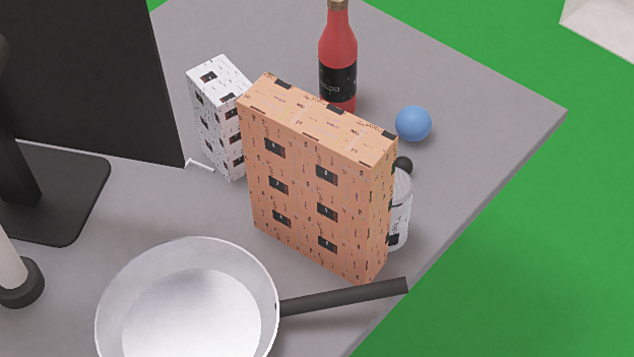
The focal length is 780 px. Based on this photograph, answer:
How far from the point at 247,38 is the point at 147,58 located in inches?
20.95

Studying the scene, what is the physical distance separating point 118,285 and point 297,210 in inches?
10.36

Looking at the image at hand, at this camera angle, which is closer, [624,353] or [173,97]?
[173,97]

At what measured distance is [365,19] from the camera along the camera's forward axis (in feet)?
4.619

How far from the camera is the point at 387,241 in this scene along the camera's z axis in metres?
1.054

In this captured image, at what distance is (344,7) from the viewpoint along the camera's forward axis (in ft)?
3.609

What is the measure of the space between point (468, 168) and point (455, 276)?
742 mm

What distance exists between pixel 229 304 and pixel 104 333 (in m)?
0.168

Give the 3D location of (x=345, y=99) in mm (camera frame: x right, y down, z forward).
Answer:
(46, -125, 1226)

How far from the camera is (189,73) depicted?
1090 mm

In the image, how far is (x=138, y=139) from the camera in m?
0.999

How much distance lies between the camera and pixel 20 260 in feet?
3.381

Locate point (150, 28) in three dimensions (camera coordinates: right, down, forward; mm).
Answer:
(-182, -163, 837)

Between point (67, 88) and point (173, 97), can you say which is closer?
point (67, 88)

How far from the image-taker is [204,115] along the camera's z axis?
1.118 meters

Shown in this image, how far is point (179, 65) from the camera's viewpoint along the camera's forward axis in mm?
1346
